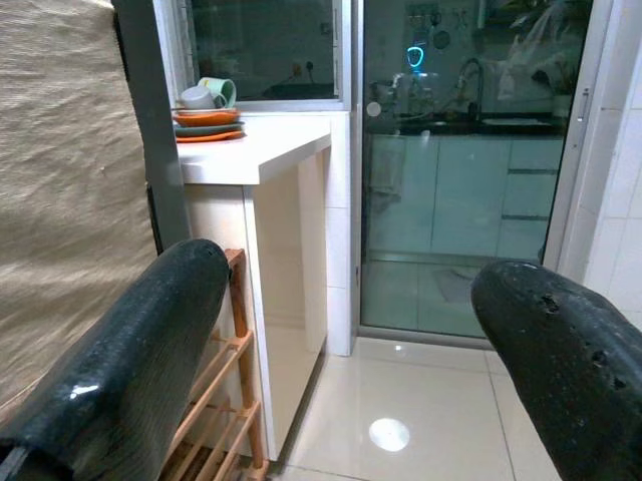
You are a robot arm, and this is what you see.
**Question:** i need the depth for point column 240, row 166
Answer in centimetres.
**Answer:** roughly 69 centimetres

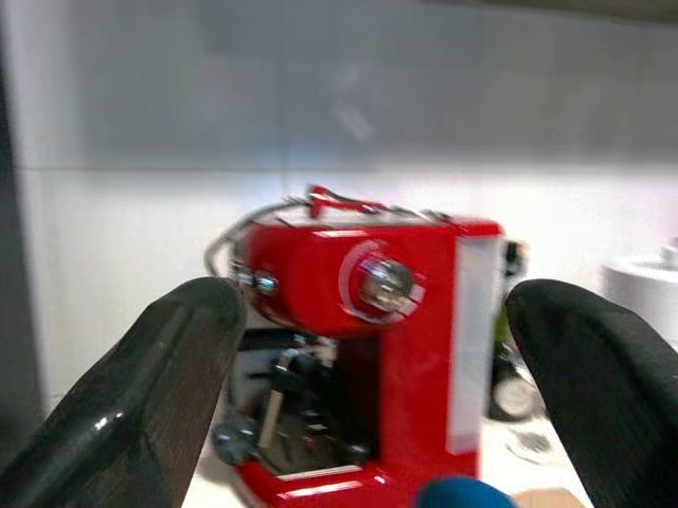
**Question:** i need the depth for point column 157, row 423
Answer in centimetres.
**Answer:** roughly 6 centimetres

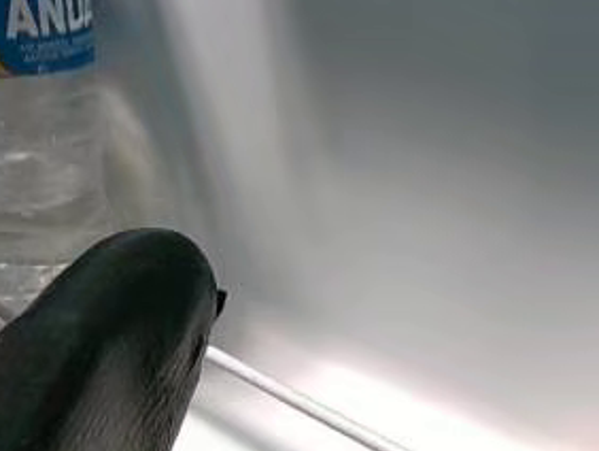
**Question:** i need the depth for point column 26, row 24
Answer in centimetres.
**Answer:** roughly 29 centimetres

